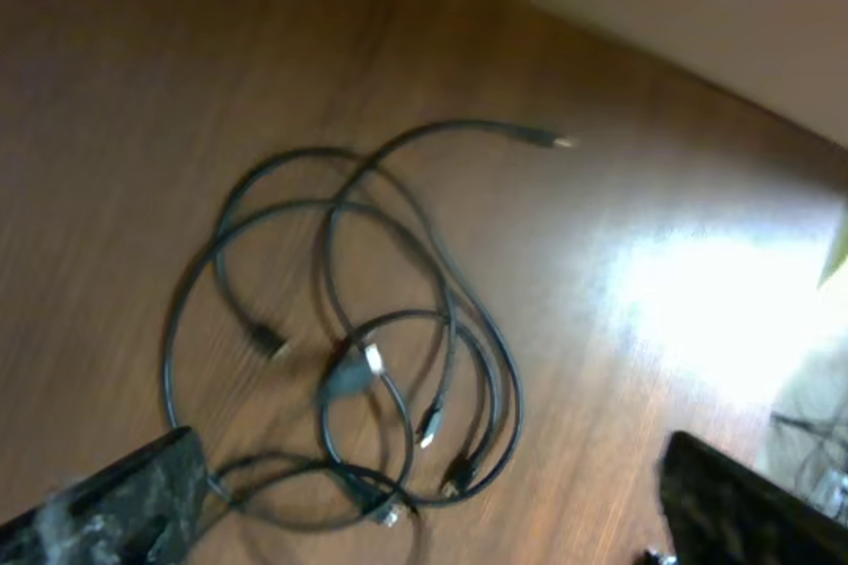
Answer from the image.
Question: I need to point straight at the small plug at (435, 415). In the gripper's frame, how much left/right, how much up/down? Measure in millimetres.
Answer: right: 6, down: 173

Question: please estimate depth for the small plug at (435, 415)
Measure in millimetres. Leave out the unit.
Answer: 372

